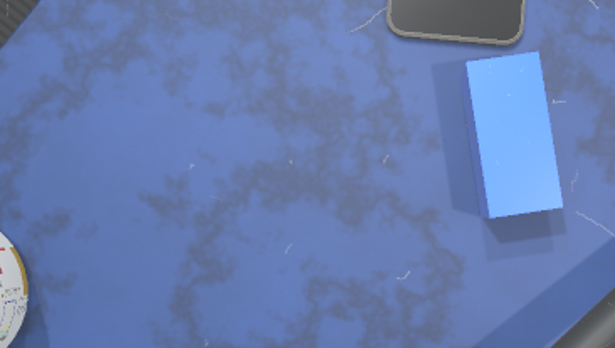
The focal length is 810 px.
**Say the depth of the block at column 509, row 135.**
Approx. 376 mm

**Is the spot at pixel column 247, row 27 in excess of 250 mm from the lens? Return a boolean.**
True

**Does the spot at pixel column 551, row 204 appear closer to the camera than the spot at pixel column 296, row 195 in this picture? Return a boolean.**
True

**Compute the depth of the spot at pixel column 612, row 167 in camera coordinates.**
Approx. 415 mm

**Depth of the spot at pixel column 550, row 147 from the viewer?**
Approx. 374 mm

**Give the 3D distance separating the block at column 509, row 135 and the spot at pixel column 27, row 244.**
Approx. 260 mm

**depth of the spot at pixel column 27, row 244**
Approx. 452 mm

